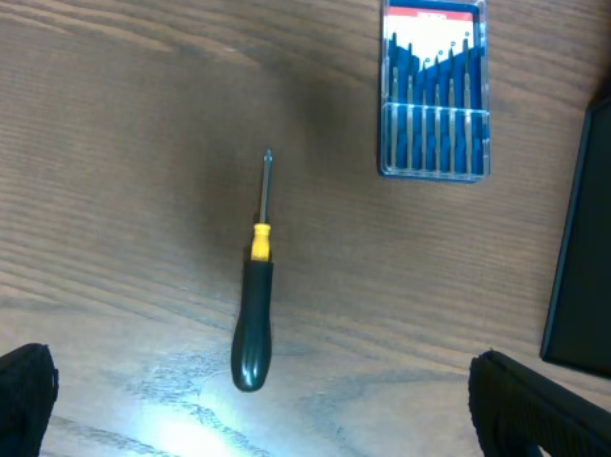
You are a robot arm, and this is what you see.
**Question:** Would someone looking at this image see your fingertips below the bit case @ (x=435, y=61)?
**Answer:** Yes.

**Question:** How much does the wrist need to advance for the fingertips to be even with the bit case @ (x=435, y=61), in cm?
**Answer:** 24.5 centimeters in the pointing direction.

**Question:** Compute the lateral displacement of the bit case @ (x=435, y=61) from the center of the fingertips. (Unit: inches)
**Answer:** It comes to 4.7 inches right.

